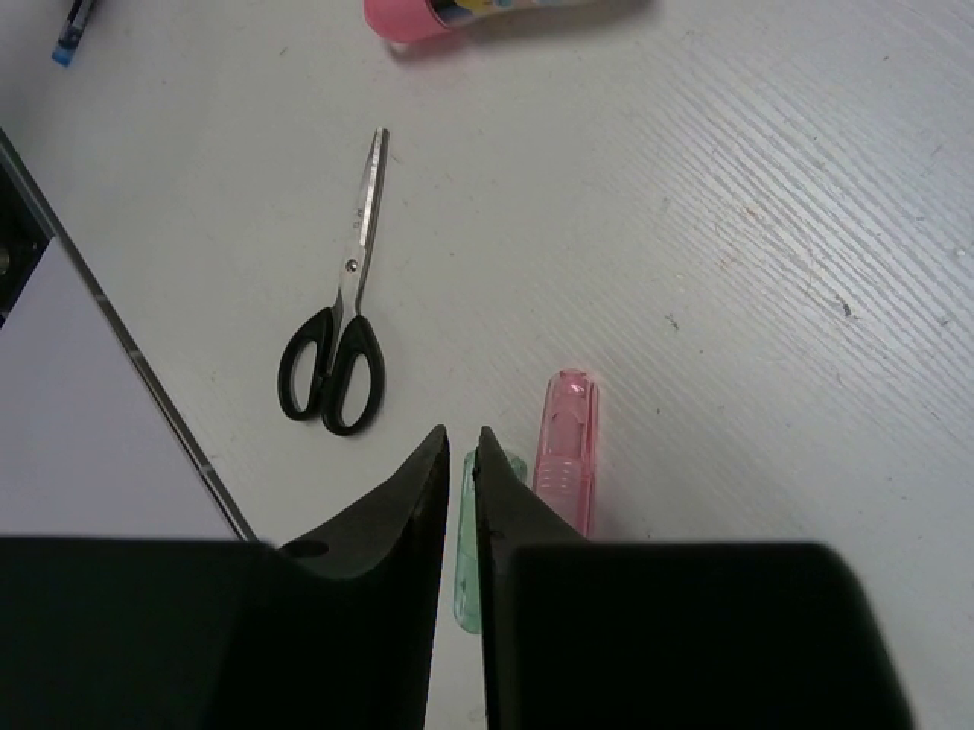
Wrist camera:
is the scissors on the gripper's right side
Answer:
Nope.
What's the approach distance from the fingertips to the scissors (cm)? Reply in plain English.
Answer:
13.0cm ahead.
